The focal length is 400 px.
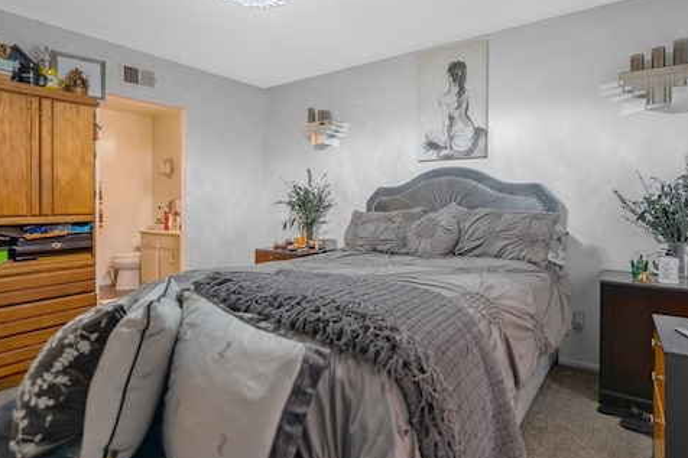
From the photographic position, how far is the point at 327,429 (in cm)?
101

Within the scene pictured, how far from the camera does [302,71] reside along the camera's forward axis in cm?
431

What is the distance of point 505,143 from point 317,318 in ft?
8.55

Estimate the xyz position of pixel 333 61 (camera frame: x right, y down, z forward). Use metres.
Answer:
(-0.09, -1.69, 3.96)

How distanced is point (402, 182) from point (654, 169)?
2.01 meters

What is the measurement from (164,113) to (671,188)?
5195mm

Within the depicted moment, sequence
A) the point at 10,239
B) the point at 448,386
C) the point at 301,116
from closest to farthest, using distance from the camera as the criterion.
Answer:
the point at 448,386 → the point at 10,239 → the point at 301,116

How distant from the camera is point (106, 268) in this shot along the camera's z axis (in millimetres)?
5805

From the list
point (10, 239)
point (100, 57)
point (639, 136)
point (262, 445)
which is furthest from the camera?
point (100, 57)

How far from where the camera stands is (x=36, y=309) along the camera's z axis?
9.87 ft

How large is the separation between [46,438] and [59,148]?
2.58 meters

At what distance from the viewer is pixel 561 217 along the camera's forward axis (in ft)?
9.33

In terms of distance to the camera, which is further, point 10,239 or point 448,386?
point 10,239

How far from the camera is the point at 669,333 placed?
141cm

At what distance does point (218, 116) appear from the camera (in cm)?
457

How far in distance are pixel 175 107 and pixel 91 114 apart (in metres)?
1.03

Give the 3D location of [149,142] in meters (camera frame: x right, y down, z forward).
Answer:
(-2.69, -1.24, 5.89)

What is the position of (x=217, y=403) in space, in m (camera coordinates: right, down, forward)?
(-0.28, 0.39, 0.96)

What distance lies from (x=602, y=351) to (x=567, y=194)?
1.16m

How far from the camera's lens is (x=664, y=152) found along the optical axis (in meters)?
2.42

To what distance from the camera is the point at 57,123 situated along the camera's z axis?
3.09 meters

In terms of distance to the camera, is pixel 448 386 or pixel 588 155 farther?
pixel 588 155
